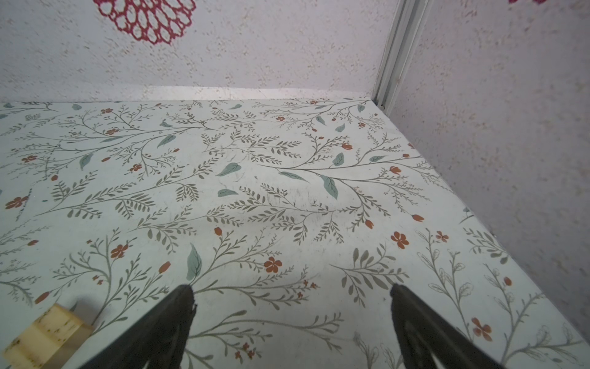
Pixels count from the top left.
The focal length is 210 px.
Fingertips to the grooved tan block at pixel (56, 335), what's the distance in cm?
=> 16
